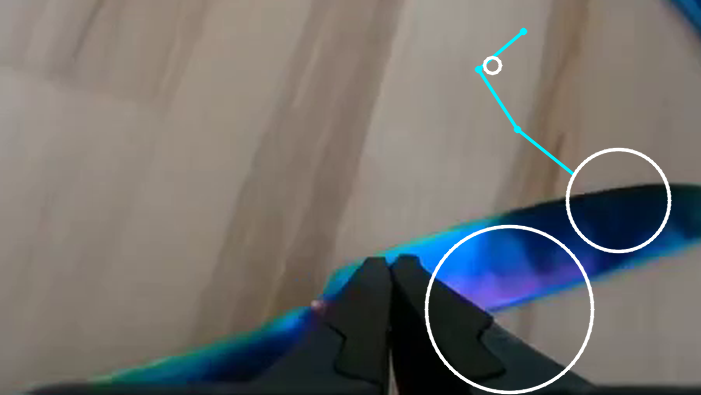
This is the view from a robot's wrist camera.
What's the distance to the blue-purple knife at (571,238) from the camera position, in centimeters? about 11.5 centimetres
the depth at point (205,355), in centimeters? about 10.1 centimetres
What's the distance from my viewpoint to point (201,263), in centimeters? about 10.9 centimetres
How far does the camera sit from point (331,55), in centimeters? about 12.3 centimetres
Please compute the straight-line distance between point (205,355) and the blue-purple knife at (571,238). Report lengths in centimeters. about 8.4 centimetres
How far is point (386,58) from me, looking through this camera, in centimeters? about 12.4 centimetres
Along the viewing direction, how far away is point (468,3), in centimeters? about 13.0 centimetres
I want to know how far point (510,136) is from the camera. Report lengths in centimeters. about 12.3 centimetres
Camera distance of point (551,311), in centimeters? about 11.4 centimetres
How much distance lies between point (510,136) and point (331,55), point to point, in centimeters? about 4.8 centimetres
